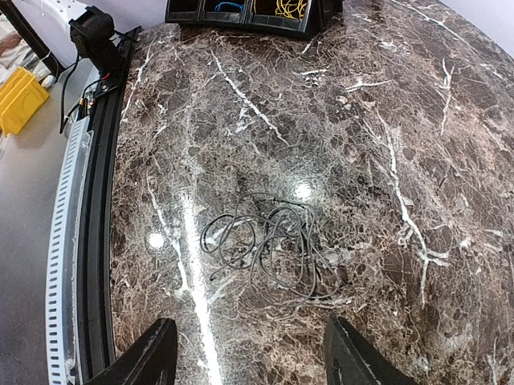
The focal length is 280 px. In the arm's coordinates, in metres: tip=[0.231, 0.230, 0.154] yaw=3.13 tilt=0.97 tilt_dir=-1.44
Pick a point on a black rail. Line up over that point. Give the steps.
Black rail: pixel (100, 241)
Where the gripper would land: (286, 332)
Error right in the image ≈ -0.229 m
Error up in the image ≈ 0.100 m
Image right, in the arm's axes = (cos(yaw), sin(yaw)) = (cos(3.13), sin(3.13)) = (-1.000, 0.012)
Image up, in the arm's axes = (-sin(yaw), cos(yaw)) = (-0.012, -1.000)
Move = error right · image right + error up · image up = -0.229 · (-1.000, 0.012) + 0.100 · (-0.012, -1.000) = (0.228, -0.103) m
Target = tip + move = (0.231, 0.230) + (0.228, -0.103) = (0.459, 0.127) m
Length of the move = √(0.228² + (-0.103)²) = 0.250 m
Lined up already (within 0.02 m)? 0.250 ≥ 0.02, so no
